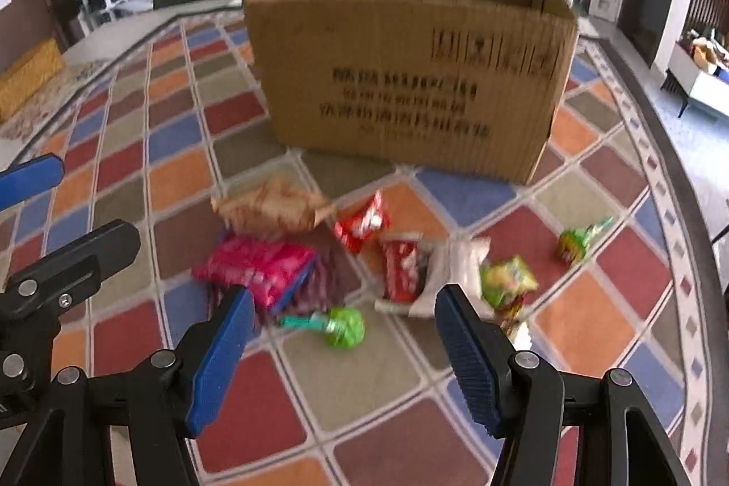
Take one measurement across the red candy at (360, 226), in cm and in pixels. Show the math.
Actual size ≈ 4.0 cm
Edges: (340, 242), (385, 209)
Apparent size = √((385 - 340)² + (242 - 209)²) = 56 px
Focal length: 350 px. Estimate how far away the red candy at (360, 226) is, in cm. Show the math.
Depth = focal length × actual size / apparent size = 350 × 4.0 / 56 = 25.0 cm
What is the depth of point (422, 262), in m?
0.215
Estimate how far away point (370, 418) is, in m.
0.169
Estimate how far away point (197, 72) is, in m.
0.460
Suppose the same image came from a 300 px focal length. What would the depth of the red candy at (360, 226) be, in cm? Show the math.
Depth = focal length × actual size / apparent size = 300 × 4.0 / 56 = 21.4 cm
